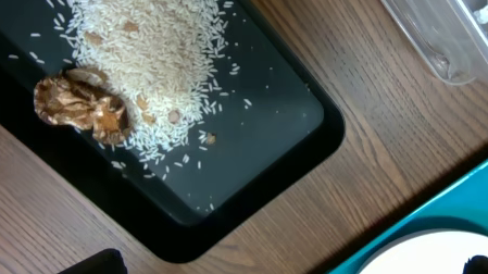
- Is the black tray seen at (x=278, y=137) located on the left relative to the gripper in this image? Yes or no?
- Yes
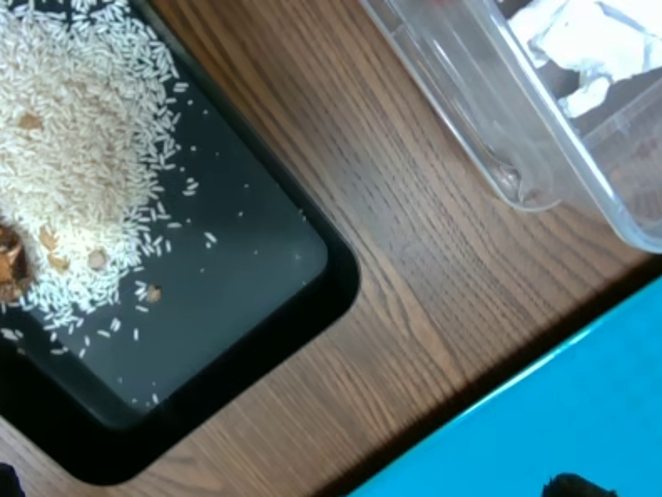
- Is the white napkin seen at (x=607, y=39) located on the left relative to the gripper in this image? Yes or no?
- No
